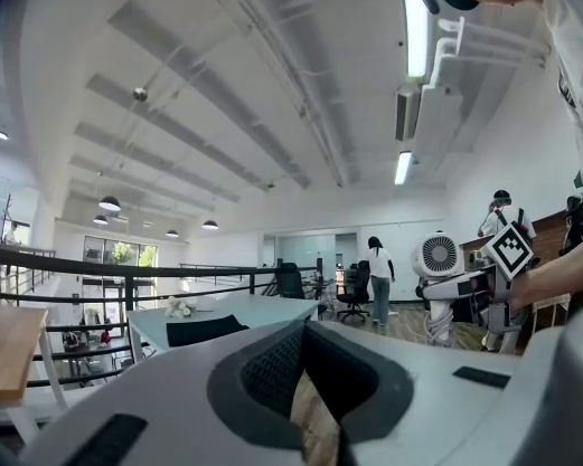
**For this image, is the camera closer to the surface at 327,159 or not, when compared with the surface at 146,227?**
Yes.

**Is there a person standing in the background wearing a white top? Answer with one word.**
Yes

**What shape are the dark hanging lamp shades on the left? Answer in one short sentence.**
The lamp shades are dome-shaped.

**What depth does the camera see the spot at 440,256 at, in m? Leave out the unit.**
0.20

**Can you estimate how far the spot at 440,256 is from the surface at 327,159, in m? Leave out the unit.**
3.90

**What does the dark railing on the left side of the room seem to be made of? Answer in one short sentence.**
The railing seems to be made of metal.

